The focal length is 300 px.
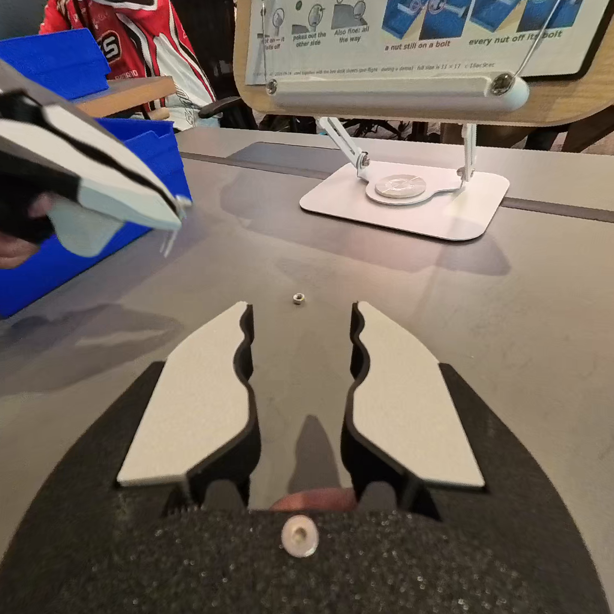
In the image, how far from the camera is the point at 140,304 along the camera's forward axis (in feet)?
0.980

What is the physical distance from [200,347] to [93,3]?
4.648 ft

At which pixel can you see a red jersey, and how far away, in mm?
(119,18), 986 mm

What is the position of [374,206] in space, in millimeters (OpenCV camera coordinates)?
(82, -121, 382)

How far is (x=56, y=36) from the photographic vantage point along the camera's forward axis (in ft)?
2.072

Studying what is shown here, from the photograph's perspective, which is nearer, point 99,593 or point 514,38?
point 99,593

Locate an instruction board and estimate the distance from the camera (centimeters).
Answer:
(430, 26), 23.7 centimeters

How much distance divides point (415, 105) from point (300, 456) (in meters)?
0.267

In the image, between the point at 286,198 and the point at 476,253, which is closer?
the point at 476,253

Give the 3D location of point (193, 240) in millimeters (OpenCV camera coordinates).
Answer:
(-141, -80, 380)

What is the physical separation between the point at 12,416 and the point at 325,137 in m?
0.619

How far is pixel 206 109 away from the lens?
1.197 metres

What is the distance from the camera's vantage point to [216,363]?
0.295 ft

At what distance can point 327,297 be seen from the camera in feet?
0.905

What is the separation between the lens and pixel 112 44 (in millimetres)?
996

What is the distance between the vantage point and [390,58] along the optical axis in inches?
10.00

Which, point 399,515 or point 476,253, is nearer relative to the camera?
point 399,515

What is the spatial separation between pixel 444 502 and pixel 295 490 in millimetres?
129

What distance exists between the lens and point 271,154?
0.577 meters
